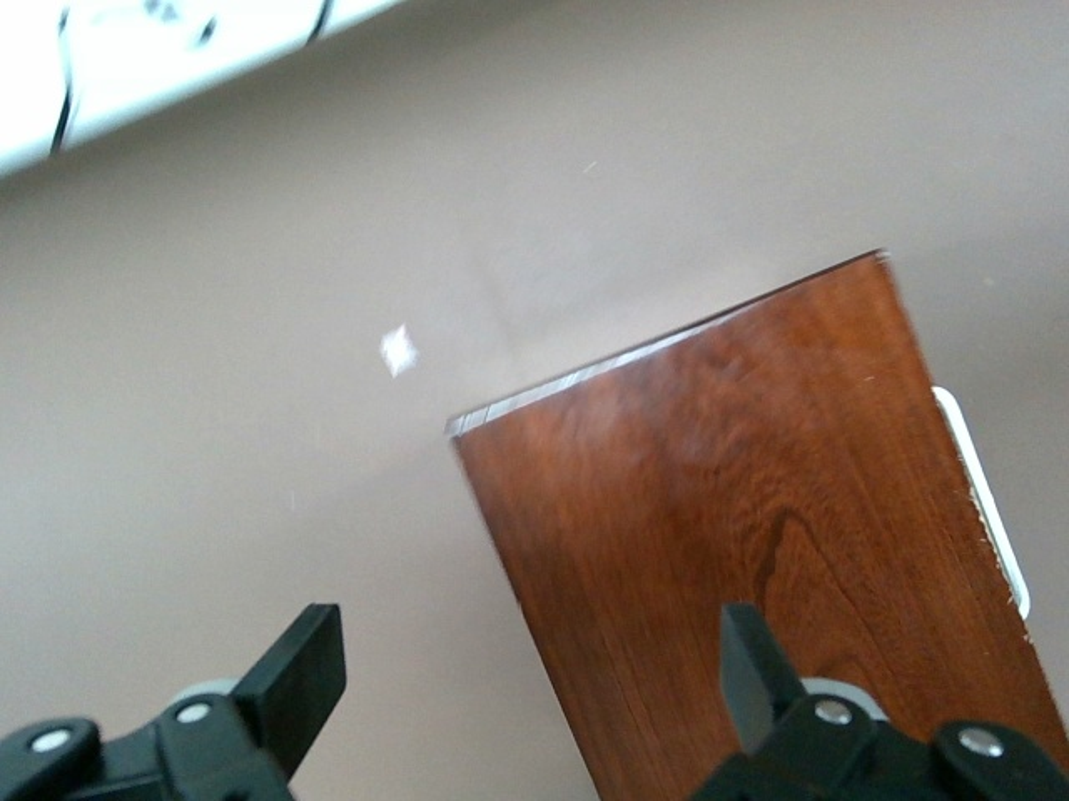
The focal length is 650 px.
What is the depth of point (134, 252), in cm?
57.9
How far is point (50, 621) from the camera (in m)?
0.60
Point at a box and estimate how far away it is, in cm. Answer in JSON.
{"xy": [752, 551], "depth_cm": 35.6}
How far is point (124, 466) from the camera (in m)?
0.59
